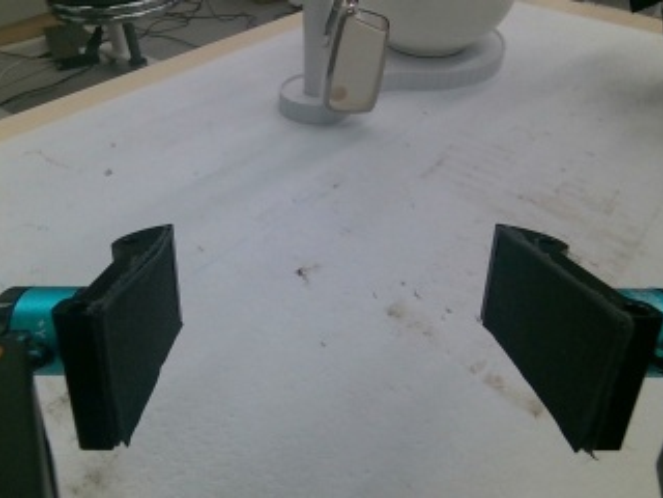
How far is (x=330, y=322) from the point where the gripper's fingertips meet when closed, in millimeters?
101

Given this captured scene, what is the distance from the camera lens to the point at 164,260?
9.1 cm

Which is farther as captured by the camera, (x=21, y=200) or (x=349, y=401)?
(x=21, y=200)

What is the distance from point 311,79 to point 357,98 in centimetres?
4.4

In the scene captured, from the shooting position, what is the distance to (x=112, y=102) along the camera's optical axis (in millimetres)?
347

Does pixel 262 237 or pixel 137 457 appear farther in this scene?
pixel 262 237

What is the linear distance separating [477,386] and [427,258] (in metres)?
0.074

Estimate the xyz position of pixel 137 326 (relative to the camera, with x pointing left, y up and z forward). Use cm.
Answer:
(3.6, -1.4, 7.9)

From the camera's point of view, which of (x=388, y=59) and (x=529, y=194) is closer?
(x=529, y=194)

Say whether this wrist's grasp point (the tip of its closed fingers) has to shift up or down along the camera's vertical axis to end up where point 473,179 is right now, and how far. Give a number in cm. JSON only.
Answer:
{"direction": "up", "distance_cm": 5.1}

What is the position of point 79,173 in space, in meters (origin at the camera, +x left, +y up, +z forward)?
(0.166, 0.050, 0.281)

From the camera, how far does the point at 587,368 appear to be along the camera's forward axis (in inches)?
3.09

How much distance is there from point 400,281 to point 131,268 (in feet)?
0.548

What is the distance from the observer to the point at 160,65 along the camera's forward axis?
0.441 m

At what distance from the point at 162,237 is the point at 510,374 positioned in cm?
16.3

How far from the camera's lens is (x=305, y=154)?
0.305 meters

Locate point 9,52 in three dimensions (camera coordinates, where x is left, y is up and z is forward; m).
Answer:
(1.406, 0.858, 1.819)

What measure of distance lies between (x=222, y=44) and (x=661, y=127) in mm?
408

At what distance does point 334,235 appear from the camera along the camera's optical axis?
25.1cm

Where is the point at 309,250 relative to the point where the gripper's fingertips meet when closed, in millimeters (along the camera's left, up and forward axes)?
(12, 6, 129)

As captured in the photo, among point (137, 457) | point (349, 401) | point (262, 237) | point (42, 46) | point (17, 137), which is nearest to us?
point (137, 457)

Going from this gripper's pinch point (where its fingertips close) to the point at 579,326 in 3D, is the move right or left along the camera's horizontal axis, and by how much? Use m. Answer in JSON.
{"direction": "right", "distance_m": 0.042}

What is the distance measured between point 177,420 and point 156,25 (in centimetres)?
230.3

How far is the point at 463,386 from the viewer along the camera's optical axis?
0.192 m

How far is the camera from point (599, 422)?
0.077 meters

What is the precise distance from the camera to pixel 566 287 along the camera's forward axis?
8.4 centimetres

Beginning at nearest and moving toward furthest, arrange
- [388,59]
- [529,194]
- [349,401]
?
[349,401]
[529,194]
[388,59]
